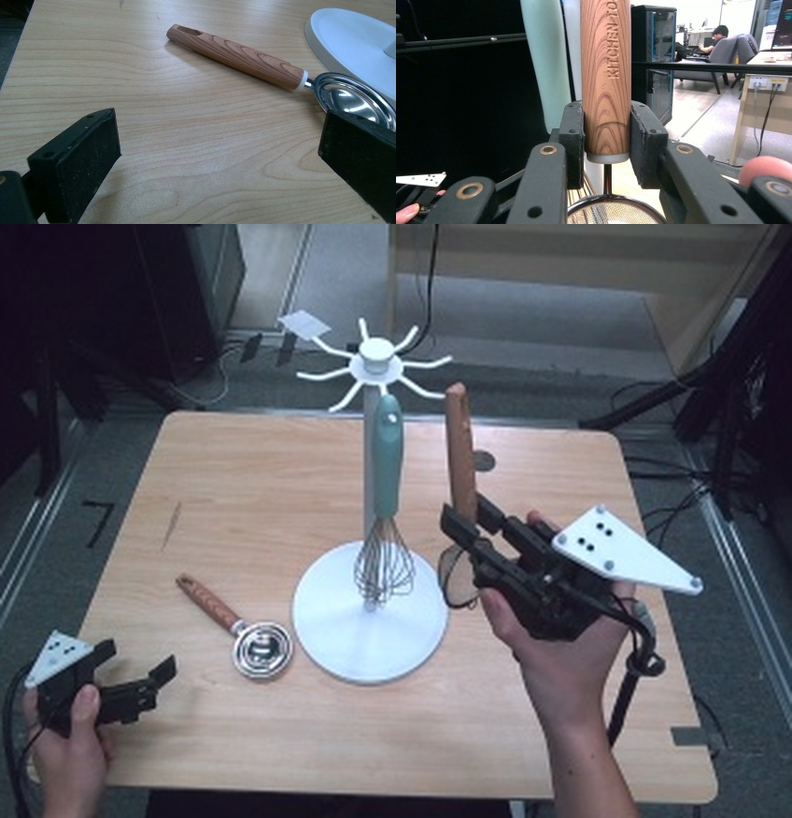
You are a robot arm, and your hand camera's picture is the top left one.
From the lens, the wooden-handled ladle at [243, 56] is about 16.3cm away.
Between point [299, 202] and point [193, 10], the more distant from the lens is point [193, 10].
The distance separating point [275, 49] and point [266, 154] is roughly 12.8cm.
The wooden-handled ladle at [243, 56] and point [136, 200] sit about 12.8cm from each other.
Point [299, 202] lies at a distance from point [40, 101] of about 16.2cm.
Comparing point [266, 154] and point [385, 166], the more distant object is point [266, 154].
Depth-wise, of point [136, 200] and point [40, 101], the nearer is point [136, 200].
